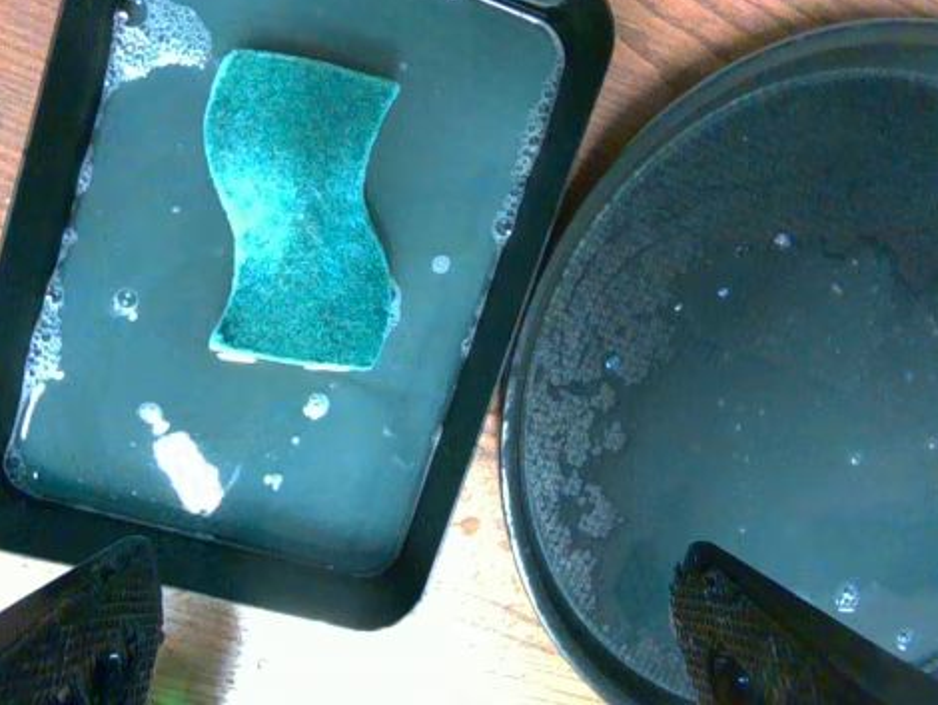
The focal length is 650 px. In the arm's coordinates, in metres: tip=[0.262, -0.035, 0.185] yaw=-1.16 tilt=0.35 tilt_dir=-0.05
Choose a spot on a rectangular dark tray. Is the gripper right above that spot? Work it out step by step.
Rectangular dark tray: at (28, 526)
Where the gripper would land: (348, 372)
Error right in the image ≈ -0.126 m
Error up in the image ≈ -0.062 m
Image right, in the arm's axes = (cos(yaw), sin(yaw)) = (cos(-1.16), sin(-1.16)) = (0.399, -0.917)
Image up, in the arm's axes = (-sin(yaw), cos(yaw)) = (0.917, 0.399)
Move = error right × image right + error up × image up = -0.126 × (0.399, -0.917) + (-0.062) × (0.917, 0.399) = (-0.107, 0.091) m
Target = tip + move = (0.262, -0.035) + (-0.107, 0.091) = (0.155, 0.056) m
Length of the move = √((-0.107)² + 0.091²) = 0.140 m
Lined up (within 0.02 m)? 0.140 ≥ 0.02, so no
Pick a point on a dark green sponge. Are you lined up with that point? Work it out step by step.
Dark green sponge: at (300, 108)
Where the gripper would land: (348, 372)
Error right in the image ≈ -0.017 m
Error up in the image ≈ 0.101 m
Image right, in the arm's axes = (cos(yaw), sin(yaw)) = (cos(-1.16), sin(-1.16)) = (0.399, -0.917)
Image up, in the arm's axes = (-sin(yaw), cos(yaw)) = (0.917, 0.399)
Move = error right × image right + error up × image up = -0.017 × (0.399, -0.917) + 0.101 × (0.917, 0.399) = (0.086, 0.056) m
Target = tip + move = (0.262, -0.035) + (0.086, 0.056) = (0.348, 0.021) m
Length of the move = √(0.086² + 0.056²) = 0.103 m
Lined up (within 0.02 m)? 0.103 ≥ 0.02, so no
